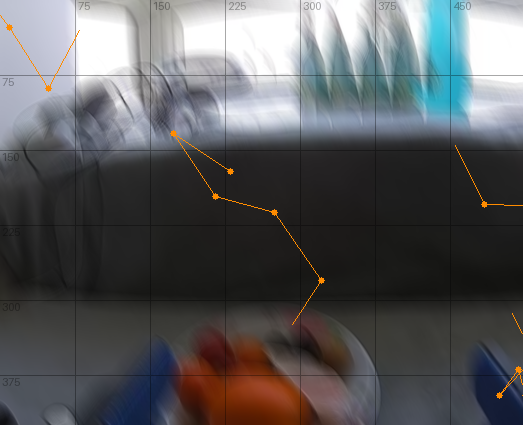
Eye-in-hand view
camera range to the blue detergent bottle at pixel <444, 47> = 54.9 cm.
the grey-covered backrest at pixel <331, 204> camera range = 37.4 cm.
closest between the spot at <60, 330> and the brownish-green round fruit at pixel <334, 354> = The brownish-green round fruit at pixel <334, 354>.
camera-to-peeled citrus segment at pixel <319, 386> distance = 24.8 cm.
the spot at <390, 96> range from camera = 68.4 cm.
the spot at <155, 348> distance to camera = 10.3 cm.
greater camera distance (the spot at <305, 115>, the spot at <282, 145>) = The spot at <305, 115>.
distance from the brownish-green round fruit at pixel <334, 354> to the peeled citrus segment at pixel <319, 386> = 3.5 cm.
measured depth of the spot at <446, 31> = 53.2 cm.
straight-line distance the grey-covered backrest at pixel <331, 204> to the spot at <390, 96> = 43.2 cm.
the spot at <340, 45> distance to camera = 66.5 cm.
